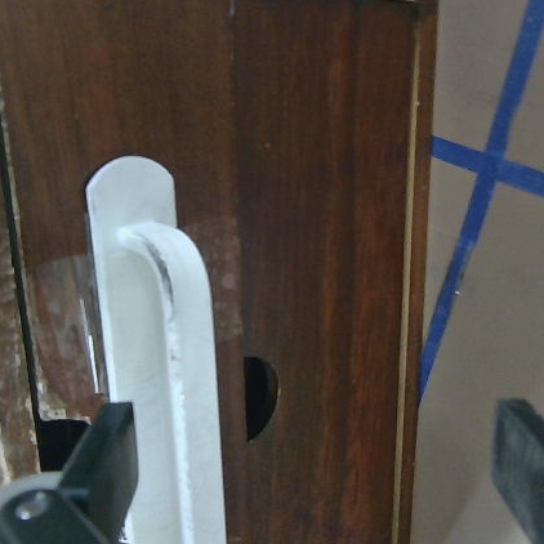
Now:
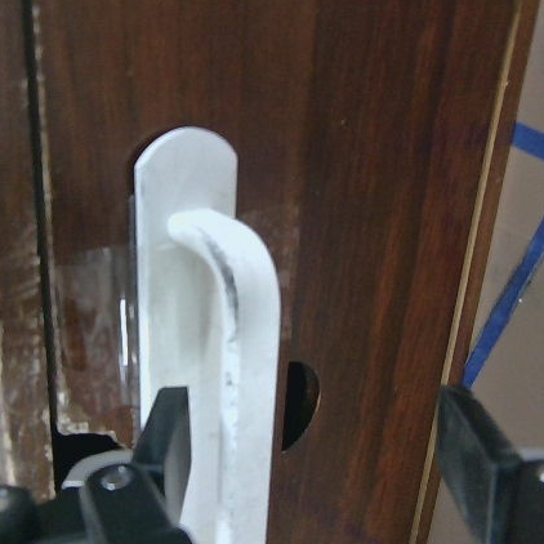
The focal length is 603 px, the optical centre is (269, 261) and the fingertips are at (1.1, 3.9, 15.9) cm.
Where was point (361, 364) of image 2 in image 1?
[316, 358]
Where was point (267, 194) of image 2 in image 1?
[205, 208]
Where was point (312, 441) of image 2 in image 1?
[278, 431]
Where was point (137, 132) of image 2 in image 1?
[86, 162]
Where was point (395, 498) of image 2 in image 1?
[369, 488]
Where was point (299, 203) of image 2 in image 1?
[236, 215]
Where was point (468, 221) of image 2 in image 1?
[401, 225]
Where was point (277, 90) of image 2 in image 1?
[204, 122]
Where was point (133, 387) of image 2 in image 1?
[102, 377]
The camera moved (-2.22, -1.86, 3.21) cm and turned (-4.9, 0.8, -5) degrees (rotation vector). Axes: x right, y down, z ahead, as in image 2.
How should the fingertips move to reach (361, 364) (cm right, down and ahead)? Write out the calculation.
In image 1: (316, 358)
Lens distortion: small
With the camera's turn undone = (316, 358) rotated by (4.9, -0.8, 5) degrees = (301, 309)
Parallax in x = 301 - 361 = -60 px
Pixels from centre = 301 - 269 = 32 px
Depth = (focal length × move right - pixels from centre × move ahead) / parallax = (603 × (-2.22) - 32 × 3.21) / (-60) = (-1338.66 - 102.72) / (-60) = -1441.38 / (-60) = 24.0 cm
Right of the camera = (x - centre x) × depth / focal length = (361 - 269) × 24.0 / 603 = 3.7 cm
Down from the camera = (y - centre y) × depth / focal length = (364 - 261) × 24.0 / 603 = 4.1 cm
Offset = (right, down, depth) - fingertips = (3.7, 4.1, 24.0) - (1.1, 3.9, 15.9) = (2.6, 0.2, 8.1) cm
Would the fingertips close on that exact spot? no
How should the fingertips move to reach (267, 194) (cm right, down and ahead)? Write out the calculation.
In image 1: (205, 208)
Lens distortion: small
With the camera's turn undone = (205, 208) rotated by (4.9, -0.8, 5) degrees = (203, 150)
Parallax in x = 203 - 267 = -64 px
Pixels from centre = 203 - 269 = -66 px
Depth = (focal length × move right - pixels from centre × move ahead) / parallax = (603 × (-2.22) - (-66) × 3.21) / (-64) = (-1338.66 - (-211.86)) / (-64) = -1126.8 / (-64) = 17.6 cm
Right of the camera = (x - centre x) × depth / focal length = (267 - 269) × 17.6 / 603 = -0.1 cm
Down from the camera = (y - centre y) × depth / focal length = (194 - 261) × 17.6 / 603 = -2.0 cm
Offset = (right, down, depth) - fingertips = (-0.1, -2.0, 17.6) - (1.1, 3.9, 15.9) = (-1.2, -5.9, 1.7) cm
Would the fingertips close on that exact spot? no
